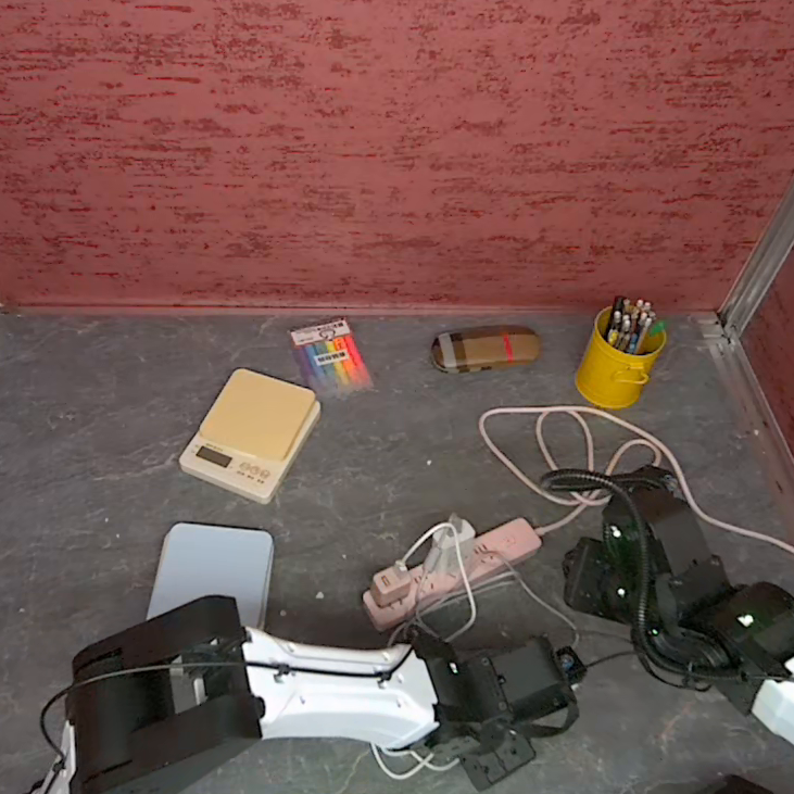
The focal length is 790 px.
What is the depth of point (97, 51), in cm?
93.7
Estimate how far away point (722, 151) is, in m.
1.046
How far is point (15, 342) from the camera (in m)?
1.198
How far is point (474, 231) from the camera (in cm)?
114.0
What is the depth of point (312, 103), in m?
0.985
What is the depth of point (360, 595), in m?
0.920
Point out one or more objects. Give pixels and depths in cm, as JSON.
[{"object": "colourful highlighter pack", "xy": [330, 356], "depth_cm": 115.7}, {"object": "brown pencil case", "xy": [459, 349], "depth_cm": 114.8}, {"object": "yellow pen cup", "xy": [626, 336], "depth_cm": 100.1}]
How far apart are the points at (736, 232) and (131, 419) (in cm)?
91.9
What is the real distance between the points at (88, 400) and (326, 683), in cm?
71.6
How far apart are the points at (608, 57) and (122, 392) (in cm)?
77.5
